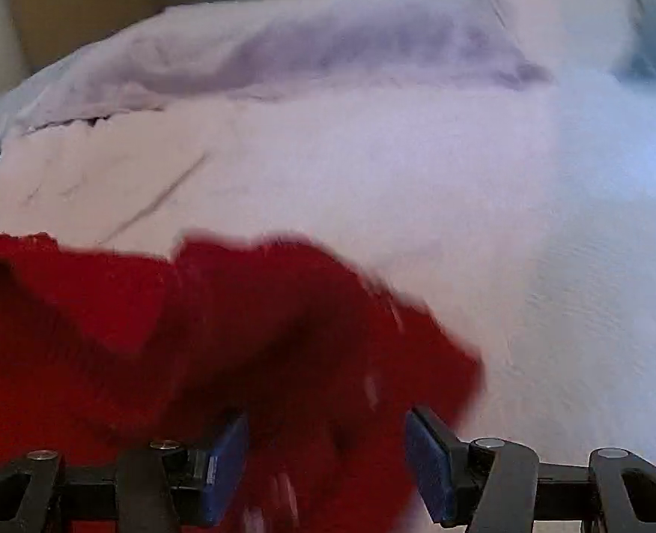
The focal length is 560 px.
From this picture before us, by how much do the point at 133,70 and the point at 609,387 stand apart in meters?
0.787

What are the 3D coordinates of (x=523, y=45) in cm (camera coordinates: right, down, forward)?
(24.2, -27.7, 62.5)

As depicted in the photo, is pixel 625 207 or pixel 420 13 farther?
pixel 420 13

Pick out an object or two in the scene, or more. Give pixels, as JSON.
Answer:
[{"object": "red knitted garment", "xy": [143, 357]}]

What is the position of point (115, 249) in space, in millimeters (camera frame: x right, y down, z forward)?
(-168, -14, 418)

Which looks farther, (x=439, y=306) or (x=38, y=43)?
(x=38, y=43)

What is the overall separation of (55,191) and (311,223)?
354mm

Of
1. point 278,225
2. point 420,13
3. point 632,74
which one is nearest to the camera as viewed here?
point 278,225

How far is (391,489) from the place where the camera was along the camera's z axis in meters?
0.184

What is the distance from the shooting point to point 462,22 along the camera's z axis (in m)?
0.623

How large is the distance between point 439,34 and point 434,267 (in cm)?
43.4

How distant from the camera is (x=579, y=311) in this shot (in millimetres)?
255

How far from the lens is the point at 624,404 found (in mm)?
202

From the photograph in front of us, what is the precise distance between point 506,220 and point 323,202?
0.138m

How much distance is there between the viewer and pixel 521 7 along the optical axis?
80.6 cm

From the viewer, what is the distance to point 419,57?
641 mm

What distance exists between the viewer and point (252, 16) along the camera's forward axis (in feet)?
2.414

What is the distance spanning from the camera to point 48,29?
5.854 ft
